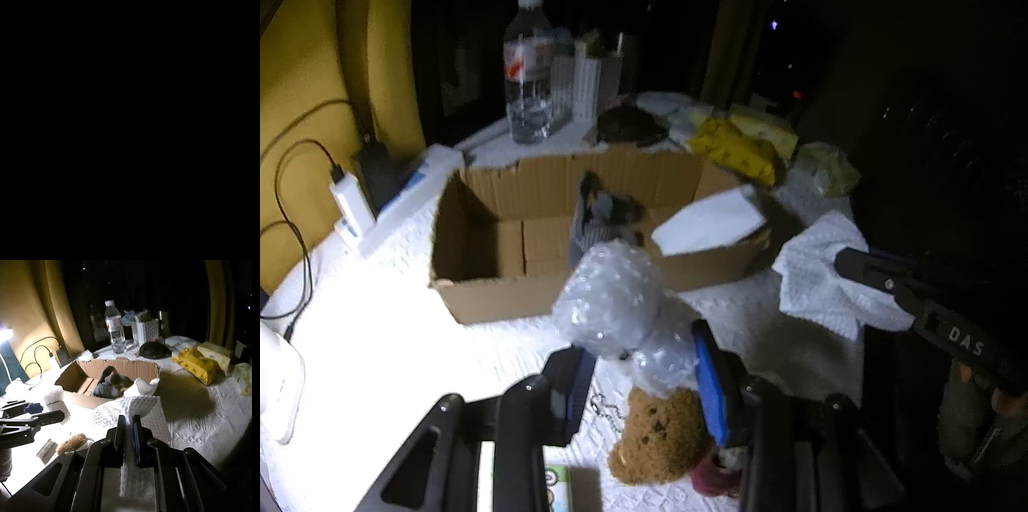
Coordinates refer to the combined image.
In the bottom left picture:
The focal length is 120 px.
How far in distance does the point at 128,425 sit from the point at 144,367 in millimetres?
207

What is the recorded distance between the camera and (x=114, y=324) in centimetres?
39.5

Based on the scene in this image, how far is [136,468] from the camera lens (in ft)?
0.269

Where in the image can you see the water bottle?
(115, 328)

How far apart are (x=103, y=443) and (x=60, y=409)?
138mm

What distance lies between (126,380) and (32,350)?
41.1 cm

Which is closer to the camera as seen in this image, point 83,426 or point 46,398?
point 46,398

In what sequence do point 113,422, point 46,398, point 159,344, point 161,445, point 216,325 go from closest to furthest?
point 161,445 < point 113,422 < point 46,398 < point 159,344 < point 216,325

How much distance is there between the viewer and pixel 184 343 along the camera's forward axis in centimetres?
39.4

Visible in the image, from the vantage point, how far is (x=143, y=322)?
433 mm

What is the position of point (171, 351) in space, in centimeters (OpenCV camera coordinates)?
(17.6, -13.2, 42.1)

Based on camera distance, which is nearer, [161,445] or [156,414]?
[161,445]

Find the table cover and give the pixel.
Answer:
(207,431)

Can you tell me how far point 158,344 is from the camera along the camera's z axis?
0.401 metres

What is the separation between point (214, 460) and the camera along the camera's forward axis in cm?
14.5

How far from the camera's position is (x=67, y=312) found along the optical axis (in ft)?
1.119

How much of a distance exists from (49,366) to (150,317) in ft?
1.621

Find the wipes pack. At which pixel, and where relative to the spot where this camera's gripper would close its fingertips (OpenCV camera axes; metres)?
(196, 365), offset (0.190, -0.093, 0.157)

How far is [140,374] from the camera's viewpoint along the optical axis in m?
0.308

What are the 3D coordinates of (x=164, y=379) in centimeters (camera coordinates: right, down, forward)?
(10.9, -1.8, 32.9)
